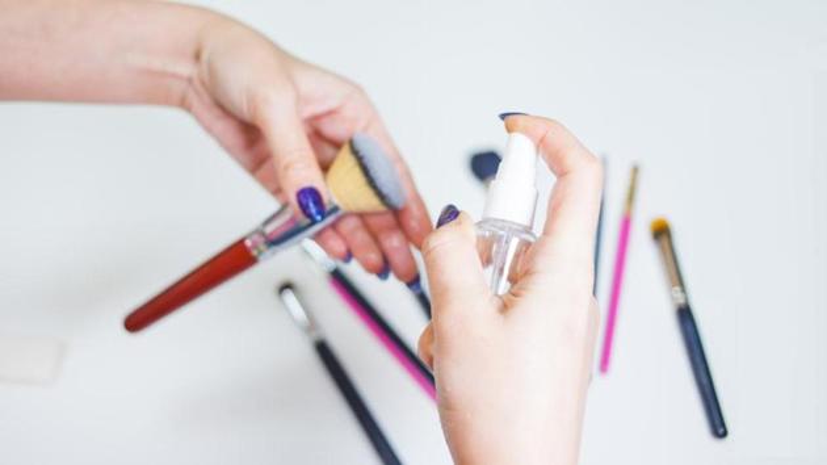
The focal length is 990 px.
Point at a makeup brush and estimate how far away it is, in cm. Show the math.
Pixel: (286, 229)
Edge pixels: (126, 329), (391, 163)
Size in the image = sqrt((391 - 126)^2 + (329 - 163)^2) = 313 px
Real size: about 18.4 cm
Depth = focal length * real size / size in the image = 990 * 18.4 / 313 = 58.2 cm
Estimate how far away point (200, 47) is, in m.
0.659
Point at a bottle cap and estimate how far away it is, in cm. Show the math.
Pixel: (515, 183)
Edge pixels: (508, 220), (521, 134)
Size in the image = sqrt((521 - 508)^2 + (220 - 134)^2) = 87 px
Real size: about 4.0 cm
Depth = focal length * real size / size in the image = 990 * 4.0 / 87 = 45.5 cm
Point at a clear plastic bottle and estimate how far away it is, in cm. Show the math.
Pixel: (508, 214)
Edge pixels: (495, 293), (523, 135)
Size in the image = sqrt((523 - 495)^2 + (293 - 135)^2) = 160 px
Real size: about 7.5 cm
Depth = focal length * real size / size in the image = 990 * 7.5 / 160 = 46.4 cm
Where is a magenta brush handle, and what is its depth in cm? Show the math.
Pixel: (614, 293)
Edge pixels: (603, 372), (626, 216)
Size in the image = sqrt((626 - 603)^2 + (372 - 216)^2) = 158 px
Real size: about 10.3 cm
Depth = focal length * real size / size in the image = 990 * 10.3 / 158 = 64.5 cm
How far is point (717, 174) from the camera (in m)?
0.689
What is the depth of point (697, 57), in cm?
75.1
